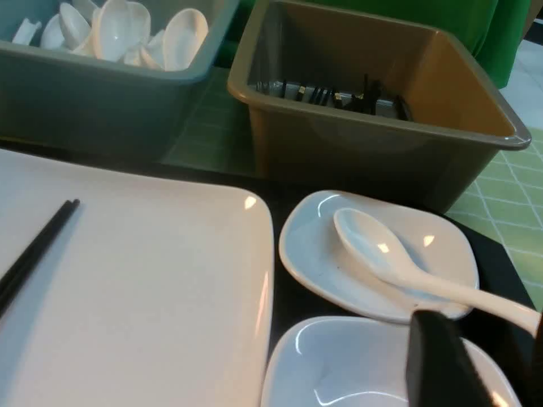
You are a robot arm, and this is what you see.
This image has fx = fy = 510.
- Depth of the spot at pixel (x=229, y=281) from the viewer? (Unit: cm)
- 32.6 cm.
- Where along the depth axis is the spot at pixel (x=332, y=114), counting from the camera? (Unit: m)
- 0.357 m.
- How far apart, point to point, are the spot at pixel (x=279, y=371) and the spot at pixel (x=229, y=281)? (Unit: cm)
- 9.1 cm.
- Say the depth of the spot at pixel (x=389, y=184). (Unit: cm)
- 40.3 cm.
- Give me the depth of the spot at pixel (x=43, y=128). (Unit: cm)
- 42.3 cm.
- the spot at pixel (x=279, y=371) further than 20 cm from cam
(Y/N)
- Y.
